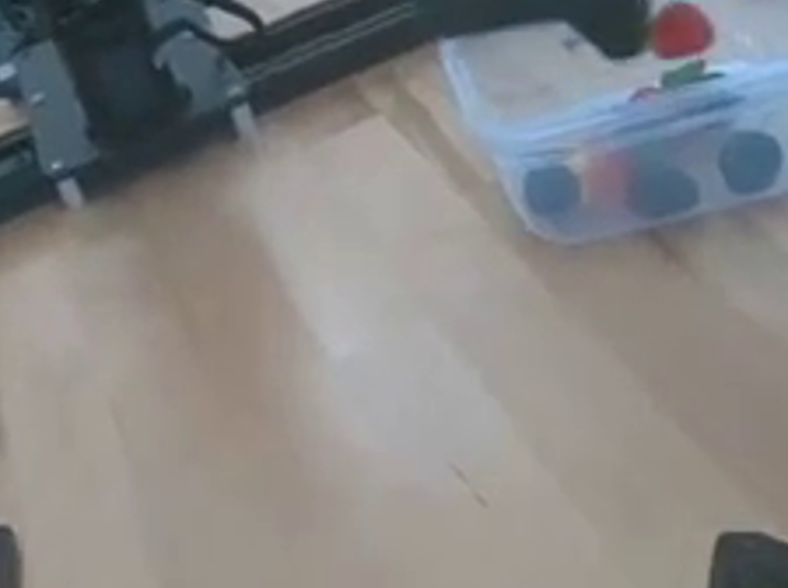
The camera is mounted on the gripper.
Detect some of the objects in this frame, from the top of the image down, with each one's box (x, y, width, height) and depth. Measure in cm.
1. blueberry: [718, 130, 66, 66]; 45.0 cm
2. blueberry: [522, 164, 59, 53]; 46.1 cm
3. blueberry: [630, 164, 70, 56]; 45.9 cm

